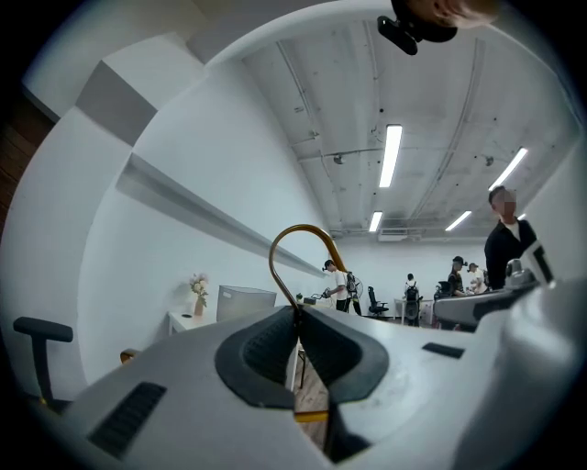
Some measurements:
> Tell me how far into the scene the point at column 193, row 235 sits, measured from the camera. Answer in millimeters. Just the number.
841
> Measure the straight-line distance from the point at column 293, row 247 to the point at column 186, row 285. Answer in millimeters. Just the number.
1466
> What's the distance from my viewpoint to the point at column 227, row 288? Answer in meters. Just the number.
0.736
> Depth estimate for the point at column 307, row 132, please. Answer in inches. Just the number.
71.2
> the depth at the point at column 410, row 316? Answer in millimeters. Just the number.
2673
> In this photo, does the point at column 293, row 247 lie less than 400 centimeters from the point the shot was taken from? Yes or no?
Yes
